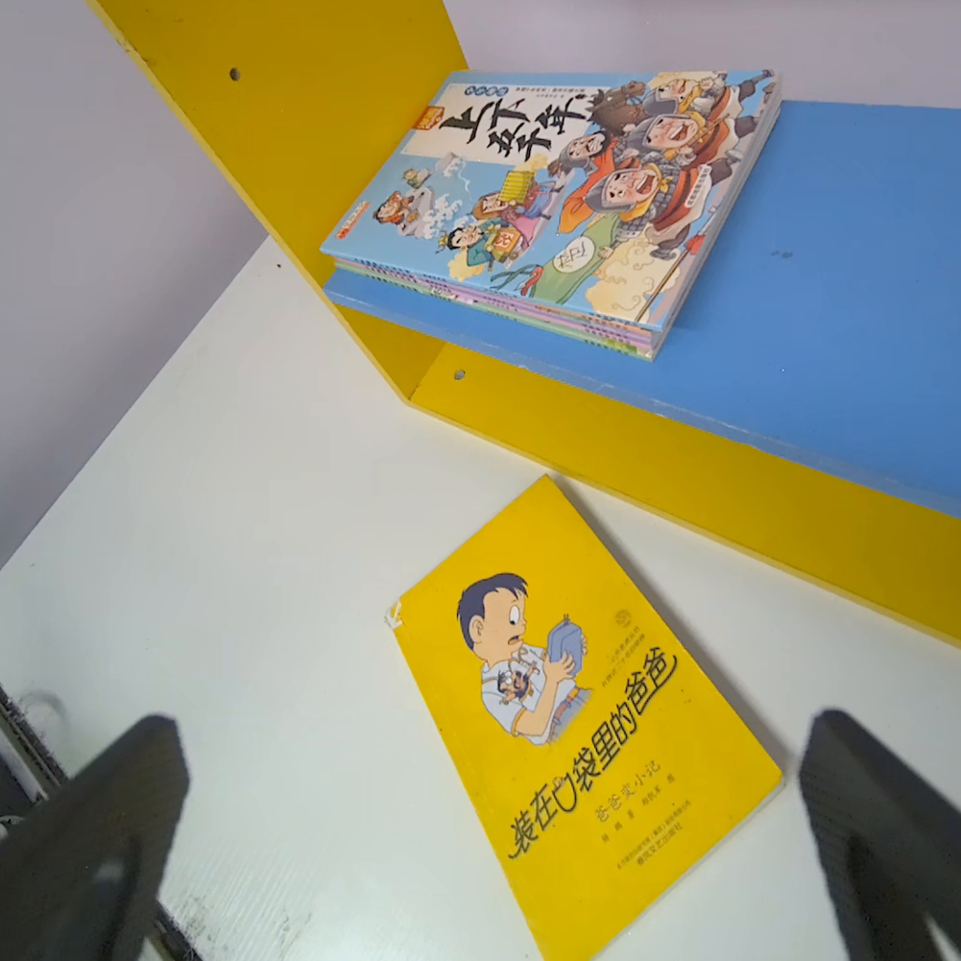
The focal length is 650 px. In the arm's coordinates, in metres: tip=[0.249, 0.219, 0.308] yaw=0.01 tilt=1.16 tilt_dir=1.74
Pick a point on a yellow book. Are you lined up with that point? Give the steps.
Yellow book: pixel (614, 768)
Where the gripper would land if it went straight down: (694, 882)
Gap right in the picture ≈ -0.032 m
Gap up in the picture ≈ 0.046 m
Picture right, in the arm's axes = (cos(yaw), sin(yaw)) = (cos(0.01), sin(0.01)) = (1.000, 0.010)
Picture up, in the arm's axes = (-sin(yaw), cos(yaw)) = (-0.010, 1.000)
Move = gap right × picture right + gap up × picture up = -0.032 × (1.000, 0.010) + 0.046 × (-0.010, 1.000) = (-0.032, 0.046) m
Target = tip + move = (0.249, 0.219) + (-0.032, 0.046) = (0.217, 0.265) m
Distance to move = √((-0.032)² + 0.046²) = 0.056 m
Lined up (within 0.02 m)? 0.056 ≥ 0.02, so no
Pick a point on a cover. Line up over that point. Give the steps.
Cover: pixel (551, 196)
Where the gripper would land if it went straight down: (694, 882)
Gap right in the picture ≈ -0.008 m
Gap up in the picture ≈ 0.287 m
Picture right, in the arm's axes = (cos(yaw), sin(yaw)) = (cos(0.01), sin(0.01)) = (1.000, 0.010)
Picture up, in the arm's axes = (-sin(yaw), cos(yaw)) = (-0.010, 1.000)
Move = gap right × picture right + gap up × picture up = -0.008 × (1.000, 0.010) + 0.287 × (-0.010, 1.000) = (-0.011, 0.287) m
Target = tip + move = (0.249, 0.219) + (-0.011, 0.287) = (0.238, 0.506) m
Distance to move = √((-0.011)² + 0.287²) = 0.287 m
Lined up to begin with (within 0.02 m)? 0.287 ≥ 0.02, so no
